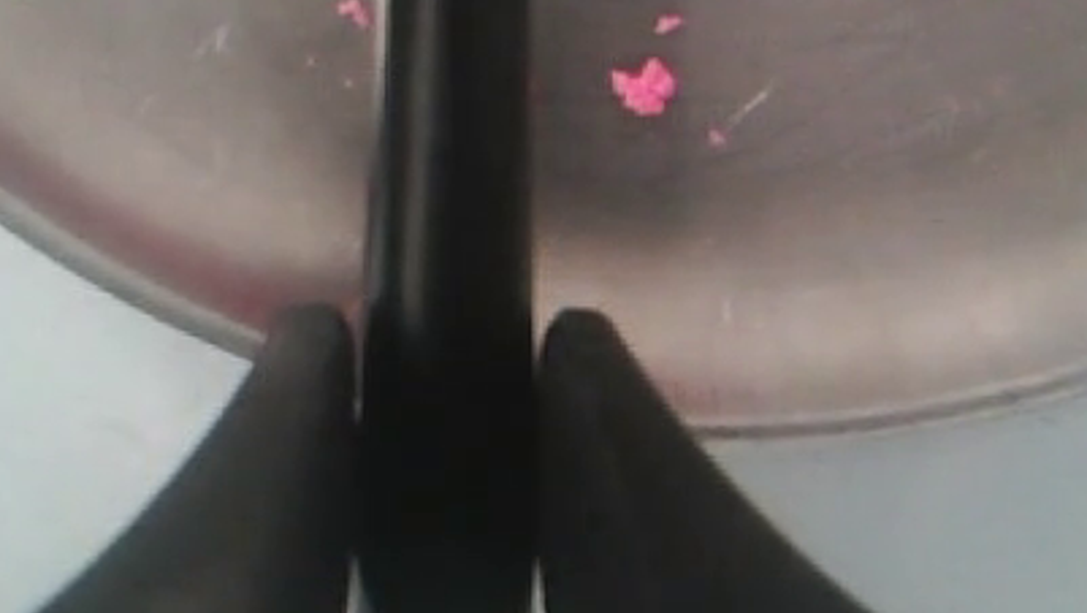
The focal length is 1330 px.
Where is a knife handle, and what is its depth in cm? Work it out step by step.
Location: (454, 77)
Endpoints: (380, 142), (529, 142)
Size in pixels = 529 - 380 = 149 px
Real size ~ 1.4 cm
Depth = focal length * real size / size in pixels = 1330 * 1.4 / 149 = 12.5 cm
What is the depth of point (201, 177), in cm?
15.3
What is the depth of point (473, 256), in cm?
12.2
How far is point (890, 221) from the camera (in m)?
0.15
